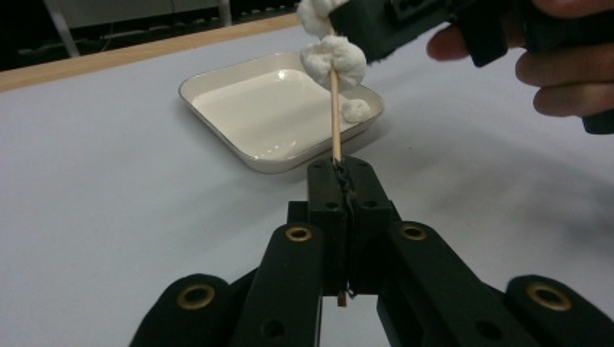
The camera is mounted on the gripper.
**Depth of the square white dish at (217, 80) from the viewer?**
approx. 0.317 m

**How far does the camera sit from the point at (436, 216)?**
approx. 0.222 m

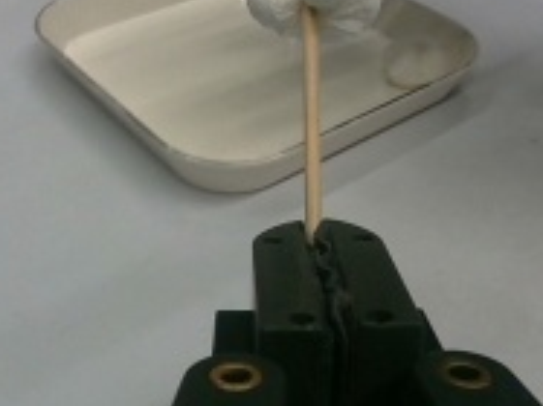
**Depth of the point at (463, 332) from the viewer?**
approx. 0.184 m

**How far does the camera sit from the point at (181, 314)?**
approx. 0.185 m

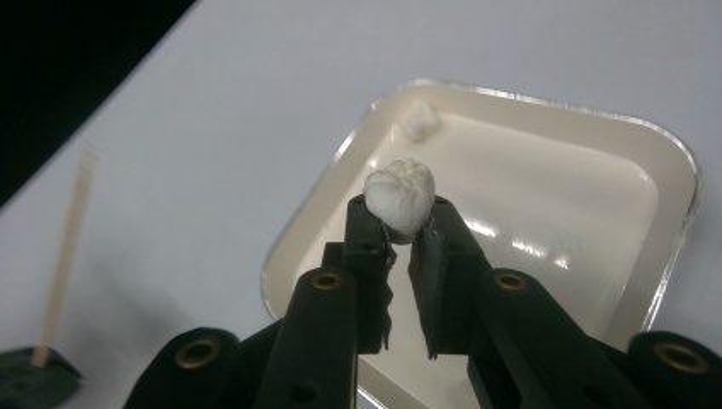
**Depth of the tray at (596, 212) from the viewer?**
approx. 0.157 m

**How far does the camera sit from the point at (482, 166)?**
approx. 0.187 m

